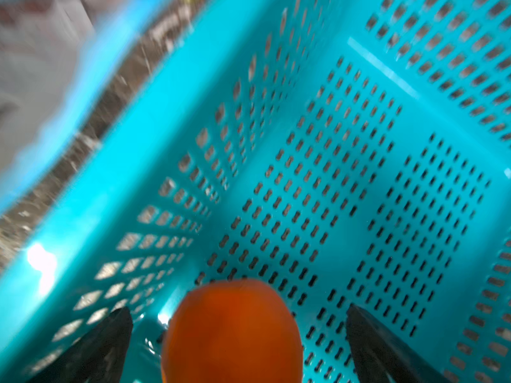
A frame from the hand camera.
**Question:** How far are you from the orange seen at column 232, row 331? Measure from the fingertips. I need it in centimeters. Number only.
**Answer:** 0.5

